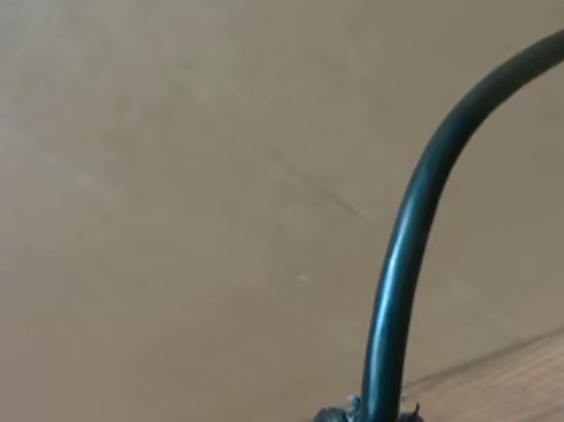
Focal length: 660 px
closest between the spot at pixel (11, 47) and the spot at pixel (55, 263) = The spot at pixel (11, 47).
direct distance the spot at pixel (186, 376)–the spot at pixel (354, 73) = 49.8 cm.
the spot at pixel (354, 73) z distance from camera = 43.9 cm.
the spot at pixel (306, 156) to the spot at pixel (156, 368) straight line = 41.4 cm.
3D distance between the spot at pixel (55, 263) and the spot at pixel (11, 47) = 25.5 cm.
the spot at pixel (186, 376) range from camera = 81.2 cm.
